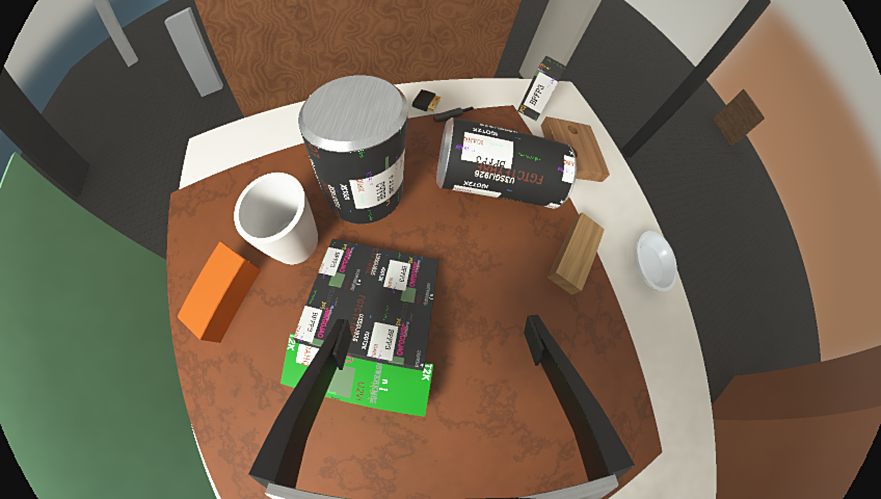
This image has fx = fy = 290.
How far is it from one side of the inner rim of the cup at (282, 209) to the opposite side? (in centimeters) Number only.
5.0

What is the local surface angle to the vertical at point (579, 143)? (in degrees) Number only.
89

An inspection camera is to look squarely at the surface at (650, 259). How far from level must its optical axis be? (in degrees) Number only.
90

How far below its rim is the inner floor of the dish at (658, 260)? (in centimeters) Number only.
1.4

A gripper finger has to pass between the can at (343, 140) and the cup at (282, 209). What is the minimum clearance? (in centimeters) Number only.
1.5

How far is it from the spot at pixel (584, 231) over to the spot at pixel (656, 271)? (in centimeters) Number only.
12.7

